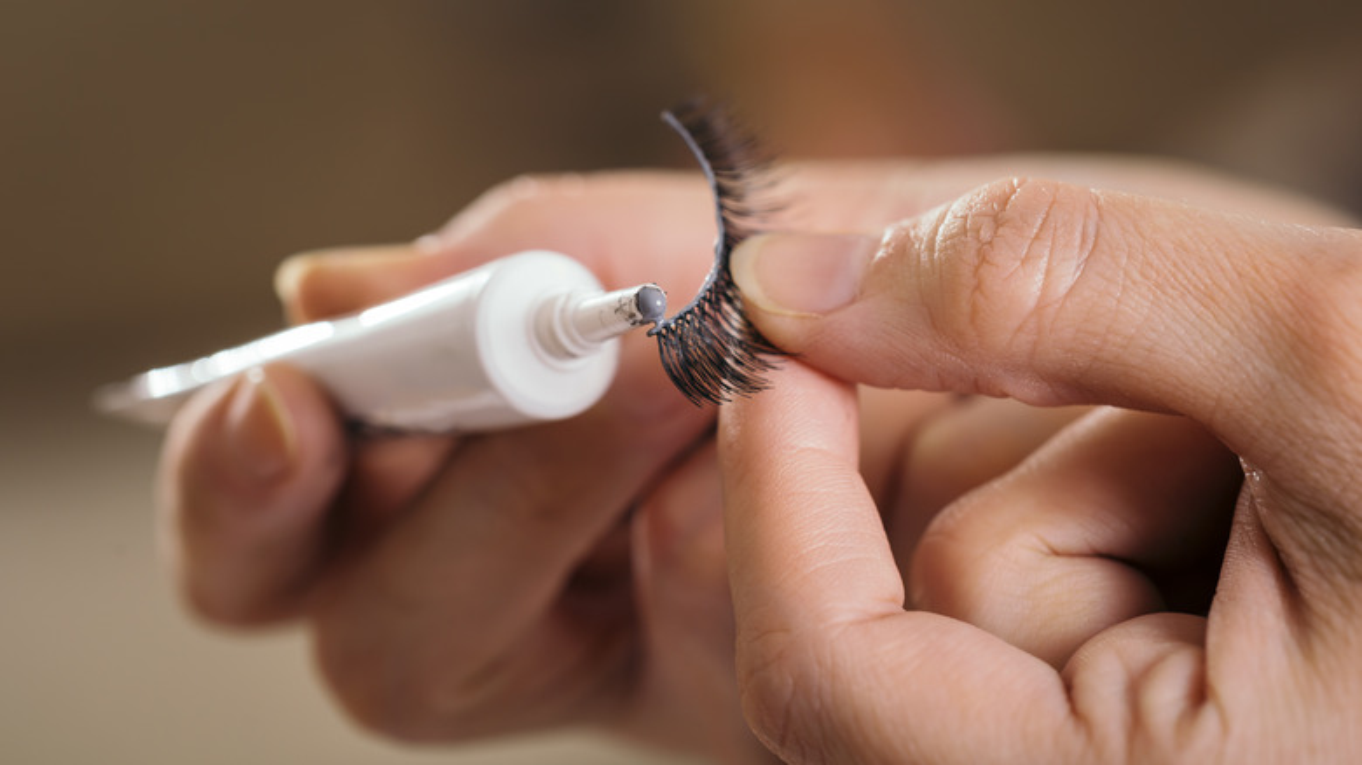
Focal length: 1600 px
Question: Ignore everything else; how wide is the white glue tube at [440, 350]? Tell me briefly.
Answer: Close to 1.5 cm.

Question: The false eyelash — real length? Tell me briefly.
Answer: It's 3.0 cm long.

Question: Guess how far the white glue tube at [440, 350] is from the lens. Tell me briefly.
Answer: I'd say 16.9 cm.

